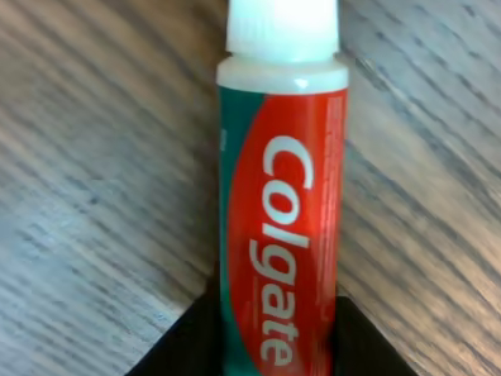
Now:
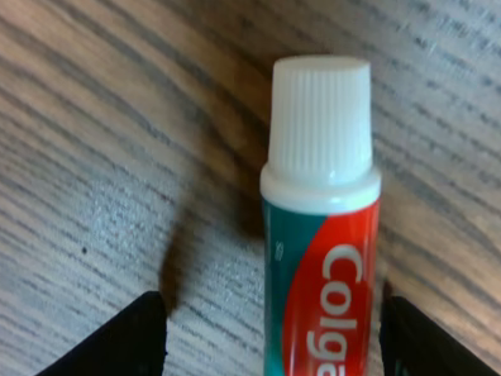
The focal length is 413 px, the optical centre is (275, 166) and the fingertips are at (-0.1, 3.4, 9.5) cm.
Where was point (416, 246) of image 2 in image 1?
[439, 219]
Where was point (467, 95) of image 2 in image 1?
out of view
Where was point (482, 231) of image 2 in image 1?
out of view
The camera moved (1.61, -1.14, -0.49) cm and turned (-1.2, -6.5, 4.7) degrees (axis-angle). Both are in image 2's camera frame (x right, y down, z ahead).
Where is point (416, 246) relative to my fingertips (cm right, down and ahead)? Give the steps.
In image 1: (439, 219)
Lens distortion: small
With the camera's turn undone = (439, 219) rotated by (1.2, 6.5, -4.7) degrees = (499, 197)
Shift in x = 499 - 416 = 83 px
Pixels from centre = 499 - 275 = 224 px
Depth = (focal length × move right - pixels from centre × move ahead) / shift = (413 × 1.61 - 224 × (-0.49)) / 83 = (664.93 - (-109.76)) / 83 = 774.69 / 83 = 9.3 cm
Right of the camera = (x - centre x) × depth / focal length = (416 - 275) × 9.3 / 413 = 3.2 cm
Down from the camera = (y - centre y) × depth / focal length = (246 - 166) × 9.3 / 413 = 1.8 cm
From the fingertips = (right, down, depth) - fingertips = (3.2, 1.8, 9.3) - (-0.1, 3.4, 9.5) = (3.3, -1.6, -0.2) cm
Is that point where the fingertips would close? maybe
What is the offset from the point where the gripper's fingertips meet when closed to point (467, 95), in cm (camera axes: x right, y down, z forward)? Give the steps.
In image 1: out of view, so can't triangulate
Depth by eye ≈ 8.2 cm
Right of the camera = (x - centre x) × depth / focal length = (467 - 275) × 8.2 / 413 = 3.8 cm
Down from the camera = (y - centre y) × depth / focal length = (95 - 166) × 8.2 / 413 = -1.4 cm
From the fingertips = (right, down, depth) - fingertips = (3.8, -1.4, 8.2) - (-0.1, 3.4, 9.5) = (3.9, -4.8, -1.3) cm
Is that point where the fingertips would close? no
